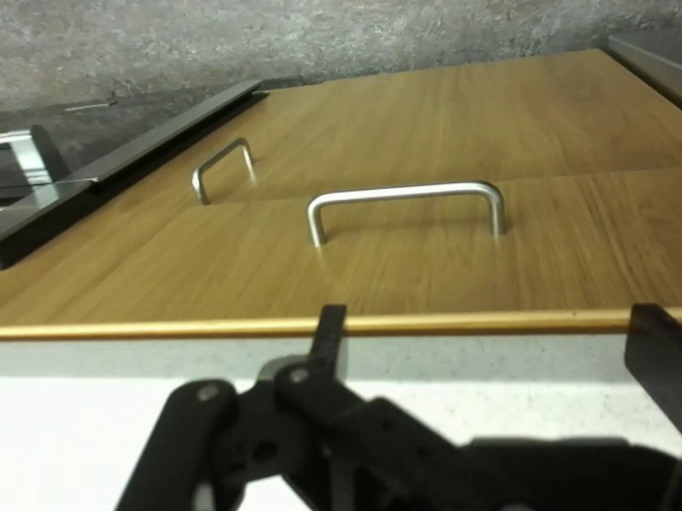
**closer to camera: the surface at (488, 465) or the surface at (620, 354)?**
The surface at (488, 465).

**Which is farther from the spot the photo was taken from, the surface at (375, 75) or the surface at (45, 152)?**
The surface at (375, 75).

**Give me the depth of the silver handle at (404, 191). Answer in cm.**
28.1 cm.

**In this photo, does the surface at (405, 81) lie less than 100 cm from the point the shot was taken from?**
Yes.

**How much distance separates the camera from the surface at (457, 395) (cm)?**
19.3 cm.

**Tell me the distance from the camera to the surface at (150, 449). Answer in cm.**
9.5 cm.

